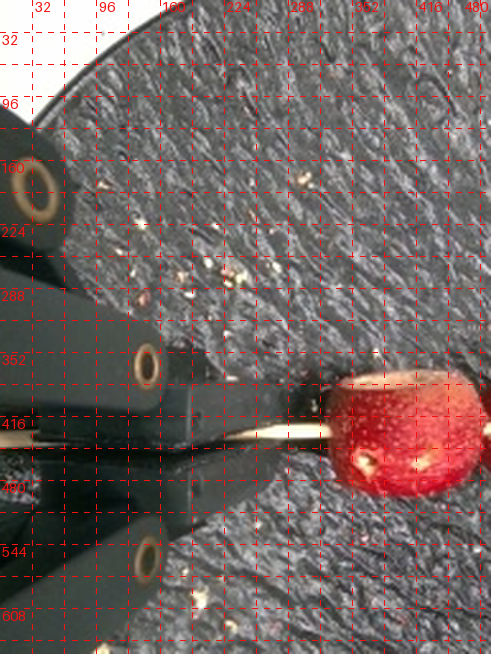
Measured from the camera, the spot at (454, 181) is one hundred thirty millimetres away.
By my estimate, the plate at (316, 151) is one hundred nineteen millimetres from the camera.
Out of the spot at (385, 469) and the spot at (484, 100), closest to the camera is the spot at (385, 469).
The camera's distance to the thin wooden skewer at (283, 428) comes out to ninety-seven millimetres.
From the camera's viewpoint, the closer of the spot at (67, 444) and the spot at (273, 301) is the spot at (67, 444).
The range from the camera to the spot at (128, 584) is sixty-five millimetres.
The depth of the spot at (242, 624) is one hundred thirteen millimetres.
